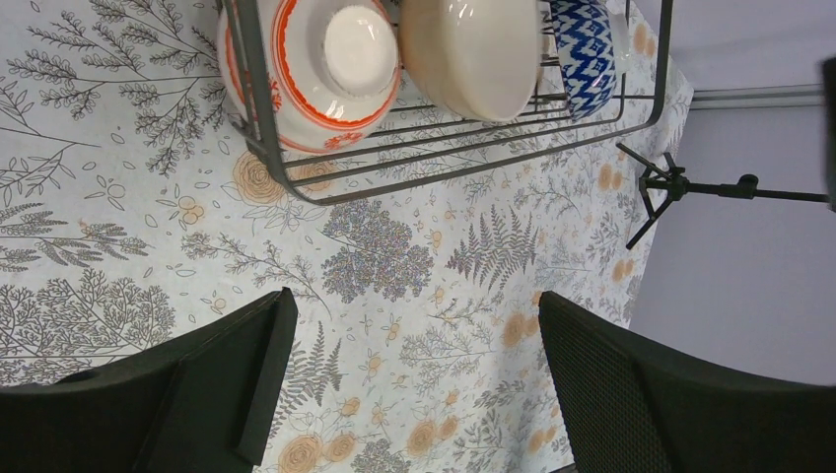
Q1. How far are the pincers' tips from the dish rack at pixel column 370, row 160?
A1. about 21.9 centimeters

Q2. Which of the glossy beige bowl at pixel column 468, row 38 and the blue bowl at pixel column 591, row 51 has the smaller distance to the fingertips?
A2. the glossy beige bowl

